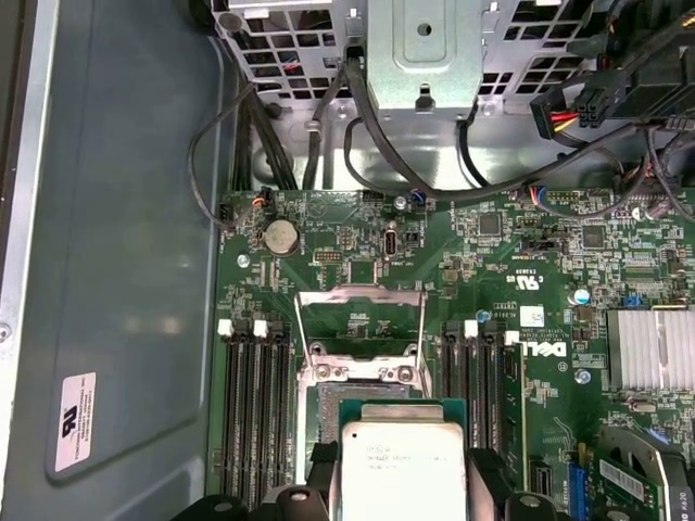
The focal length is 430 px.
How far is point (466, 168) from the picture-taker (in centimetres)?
26.4

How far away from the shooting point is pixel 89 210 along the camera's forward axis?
0.146 meters

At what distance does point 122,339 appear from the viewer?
0.550 ft

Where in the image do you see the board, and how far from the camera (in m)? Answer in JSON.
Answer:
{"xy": [490, 250], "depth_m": 0.248}

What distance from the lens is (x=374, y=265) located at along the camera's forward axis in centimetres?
25.1

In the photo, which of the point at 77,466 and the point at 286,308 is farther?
the point at 286,308

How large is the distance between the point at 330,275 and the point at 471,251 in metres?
0.083

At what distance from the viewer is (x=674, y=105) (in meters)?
0.195

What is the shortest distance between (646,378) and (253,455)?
220 millimetres

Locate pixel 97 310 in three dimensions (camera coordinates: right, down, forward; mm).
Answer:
(-89, 16, 151)

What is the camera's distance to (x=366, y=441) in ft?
0.446

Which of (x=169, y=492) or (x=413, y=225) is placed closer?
(x=169, y=492)

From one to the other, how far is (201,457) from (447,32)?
249mm

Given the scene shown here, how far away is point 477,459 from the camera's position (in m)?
0.131

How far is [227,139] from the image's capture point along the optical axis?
10.77 inches

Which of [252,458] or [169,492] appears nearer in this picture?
[169,492]

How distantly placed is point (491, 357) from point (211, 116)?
213 mm

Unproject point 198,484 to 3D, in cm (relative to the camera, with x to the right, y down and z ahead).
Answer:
(-8.5, 12.4, 24.1)
